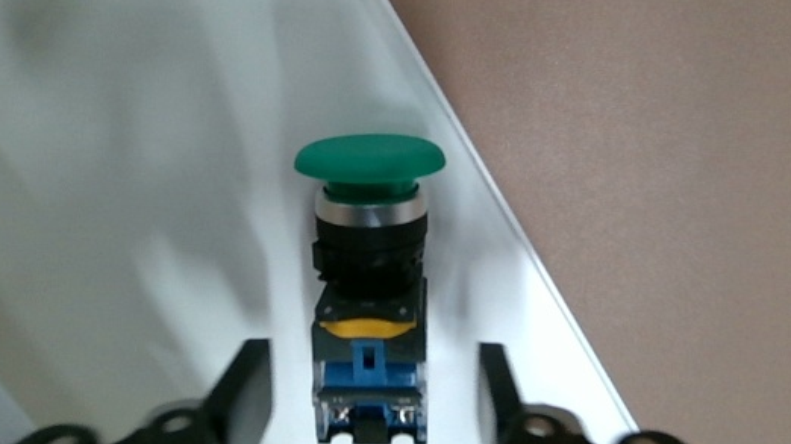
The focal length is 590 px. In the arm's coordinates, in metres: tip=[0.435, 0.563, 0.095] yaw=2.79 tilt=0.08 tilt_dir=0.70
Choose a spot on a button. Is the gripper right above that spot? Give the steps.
Button: at (368, 279)
Where the gripper would land: (377, 373)
Error right in the picture ≈ -0.002 m
Error up in the picture ≈ 0.026 m
Picture right, in the arm's axes = (cos(yaw), sin(yaw)) = (cos(2.79), sin(2.79)) = (-0.939, 0.344)
Picture up, in the arm's axes = (-sin(yaw), cos(yaw)) = (-0.344, -0.939)
Move = error right · picture right + error up · picture up = -0.002 · (-0.939, 0.344) + 0.026 · (-0.344, -0.939) = (-0.007, -0.025) m
Target = tip + move = (0.435, 0.563) + (-0.007, -0.025) = (0.428, 0.538) m
Distance to move = √((-0.007)² + (-0.025)²) = 0.026 m
Lined up (within 0.02 m)? 0.026 ≥ 0.02, so no
